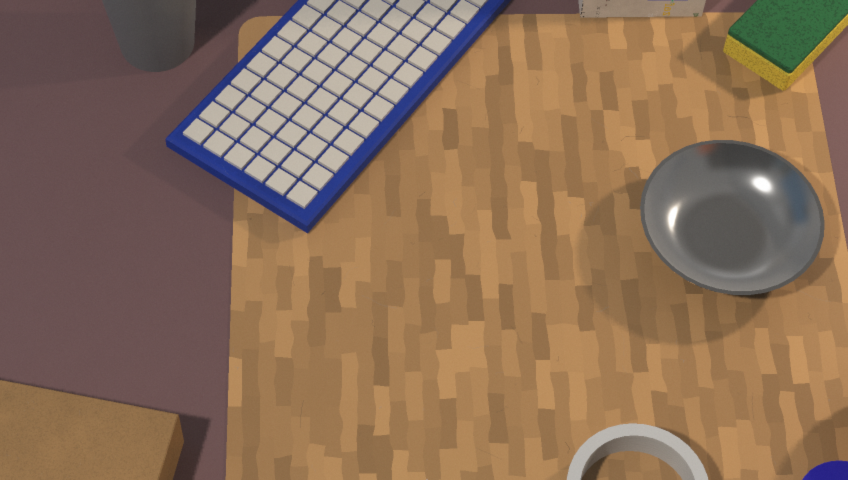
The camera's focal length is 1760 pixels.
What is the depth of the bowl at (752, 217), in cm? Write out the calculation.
Actual span ≈ 13.0 cm
Opposite edges: (641, 217), (823, 217)
Span in pixels = 823 − 641 = 182 px
Depth = focal length × actual span ÷ span in pixels = 1760 × 13.0 ÷ 182 = 125.7 cm
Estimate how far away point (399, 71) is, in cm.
132.9
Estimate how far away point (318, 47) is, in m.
1.34
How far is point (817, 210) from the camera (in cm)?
126.1
